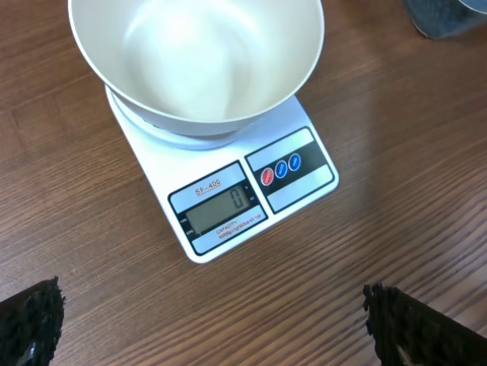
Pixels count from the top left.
Is the display inside 4 inches of the manipulator's finger tips? Yes or no?
No.
How far does the hand have to reach forward to get level with the scale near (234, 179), in inches? Roughly is fine.
~7 inches.
Is the small red button at a distance of less than 20 inches from the tips of the gripper fingers? Yes or no?
Yes.
Is the scale to the gripper's left or to its right?
Right.
